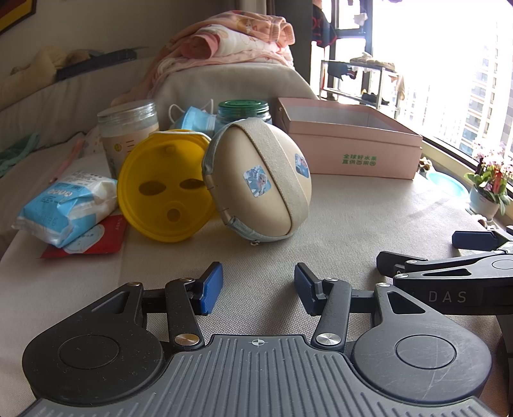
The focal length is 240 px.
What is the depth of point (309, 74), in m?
0.943
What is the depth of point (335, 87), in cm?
248.1
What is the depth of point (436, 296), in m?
0.093
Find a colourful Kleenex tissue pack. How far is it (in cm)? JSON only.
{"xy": [82, 199], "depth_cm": 17.6}
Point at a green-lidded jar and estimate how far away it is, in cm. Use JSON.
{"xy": [230, 110], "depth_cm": 26.3}
